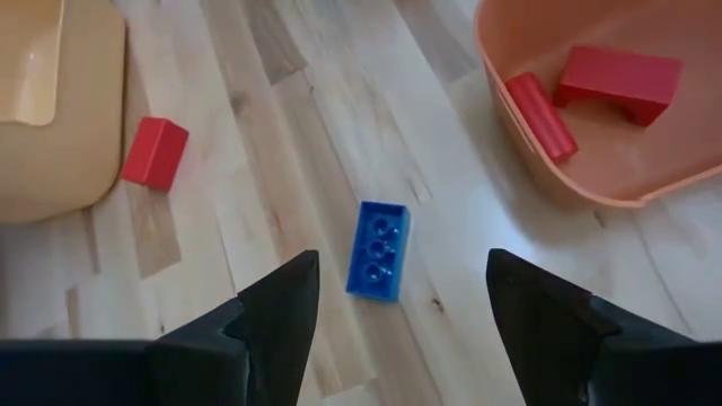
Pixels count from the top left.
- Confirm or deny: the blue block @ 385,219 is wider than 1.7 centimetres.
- yep
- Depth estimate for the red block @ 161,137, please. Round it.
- Roughly 33 centimetres.
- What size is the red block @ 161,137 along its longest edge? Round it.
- It measures roughly 6 centimetres.
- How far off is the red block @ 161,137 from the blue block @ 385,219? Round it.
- I get 22 centimetres.
